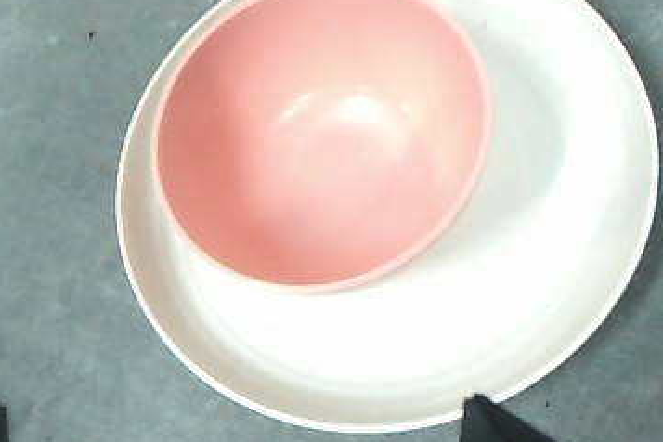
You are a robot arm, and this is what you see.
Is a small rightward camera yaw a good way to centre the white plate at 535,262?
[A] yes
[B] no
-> A
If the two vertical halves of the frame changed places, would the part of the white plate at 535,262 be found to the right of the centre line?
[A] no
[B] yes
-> A
